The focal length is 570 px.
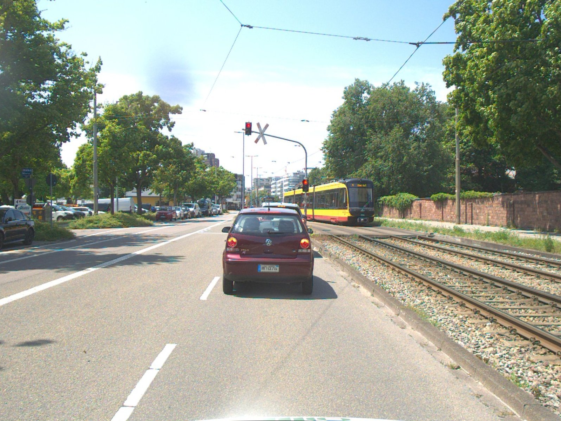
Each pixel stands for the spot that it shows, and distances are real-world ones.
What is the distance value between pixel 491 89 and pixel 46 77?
20952 mm

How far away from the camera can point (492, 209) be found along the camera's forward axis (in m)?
37.1

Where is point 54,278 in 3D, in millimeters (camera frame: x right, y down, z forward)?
(-4609, 1311, 11518)

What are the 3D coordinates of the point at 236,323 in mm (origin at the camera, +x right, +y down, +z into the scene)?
(-587, 1432, 7540)

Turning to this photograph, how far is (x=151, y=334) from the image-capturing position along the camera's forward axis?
6.72 m

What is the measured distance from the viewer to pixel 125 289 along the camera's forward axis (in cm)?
1016

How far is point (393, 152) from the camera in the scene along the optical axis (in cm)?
7192

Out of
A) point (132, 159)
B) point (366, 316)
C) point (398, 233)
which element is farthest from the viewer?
point (132, 159)

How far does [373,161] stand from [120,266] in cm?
6183

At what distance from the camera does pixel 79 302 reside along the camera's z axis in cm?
870

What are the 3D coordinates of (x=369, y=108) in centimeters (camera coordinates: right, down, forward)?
(1170, -1283, 7447)

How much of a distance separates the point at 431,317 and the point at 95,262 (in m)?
9.90

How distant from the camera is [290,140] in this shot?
3530 centimetres

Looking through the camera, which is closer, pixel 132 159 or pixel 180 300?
pixel 180 300

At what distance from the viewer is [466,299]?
9.55 meters

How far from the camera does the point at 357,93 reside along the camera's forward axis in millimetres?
78421

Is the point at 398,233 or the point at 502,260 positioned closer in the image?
the point at 502,260

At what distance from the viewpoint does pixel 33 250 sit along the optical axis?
20.3 m

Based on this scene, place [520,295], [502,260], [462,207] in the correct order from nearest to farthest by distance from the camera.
[520,295] → [502,260] → [462,207]

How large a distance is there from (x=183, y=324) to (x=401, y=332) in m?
2.76

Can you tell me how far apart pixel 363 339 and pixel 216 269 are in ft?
24.0

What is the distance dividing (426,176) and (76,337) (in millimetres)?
73523

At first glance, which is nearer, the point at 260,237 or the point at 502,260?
the point at 260,237
